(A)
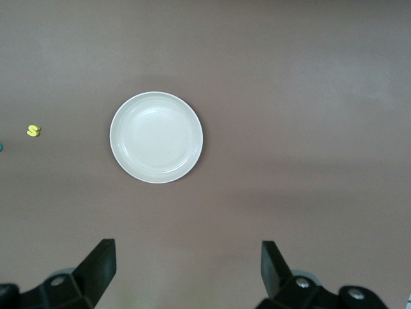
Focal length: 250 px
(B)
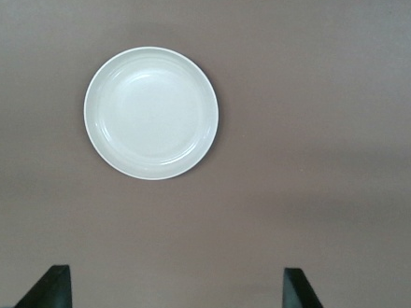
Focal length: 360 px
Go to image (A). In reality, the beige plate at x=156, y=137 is 20 centimeters wide.
